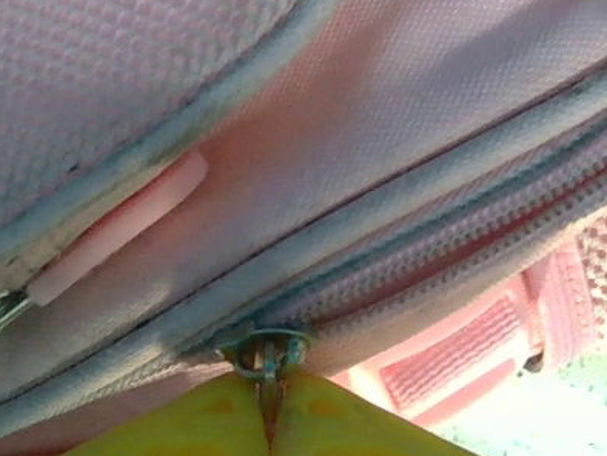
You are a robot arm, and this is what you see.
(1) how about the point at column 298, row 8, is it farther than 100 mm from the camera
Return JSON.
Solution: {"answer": false}
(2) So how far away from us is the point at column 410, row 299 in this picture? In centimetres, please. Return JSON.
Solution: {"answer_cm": 9.4}
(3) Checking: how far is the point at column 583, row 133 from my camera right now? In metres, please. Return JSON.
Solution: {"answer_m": 0.093}
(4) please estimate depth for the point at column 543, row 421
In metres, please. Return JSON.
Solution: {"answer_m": 0.201}
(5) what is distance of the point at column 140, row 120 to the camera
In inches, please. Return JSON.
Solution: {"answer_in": 3.0}
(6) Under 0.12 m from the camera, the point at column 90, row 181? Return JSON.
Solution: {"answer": true}
